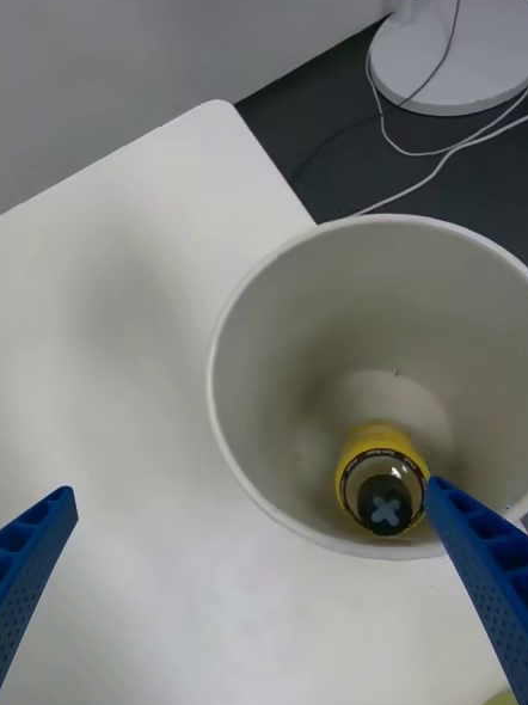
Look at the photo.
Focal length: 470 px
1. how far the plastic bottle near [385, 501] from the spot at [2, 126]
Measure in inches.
63.9 inches
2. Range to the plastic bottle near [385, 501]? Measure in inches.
10.2 inches
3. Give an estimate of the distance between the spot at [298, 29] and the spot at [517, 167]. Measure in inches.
35.3 inches
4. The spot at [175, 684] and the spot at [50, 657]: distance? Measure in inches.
5.3 inches
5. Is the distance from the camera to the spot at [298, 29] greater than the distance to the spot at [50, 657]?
yes
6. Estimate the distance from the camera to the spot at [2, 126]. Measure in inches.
55.2 inches
